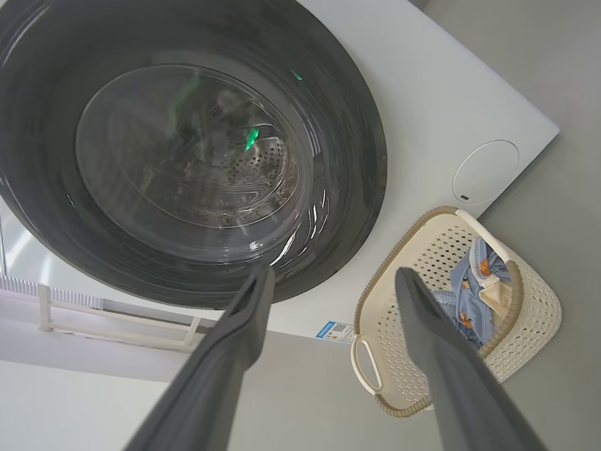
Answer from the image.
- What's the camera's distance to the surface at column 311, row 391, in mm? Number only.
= 872
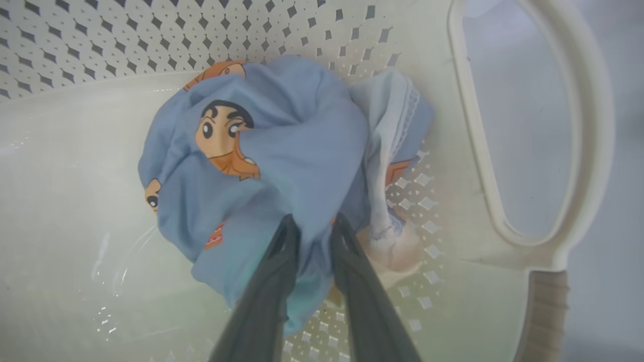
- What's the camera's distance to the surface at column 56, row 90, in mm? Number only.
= 129
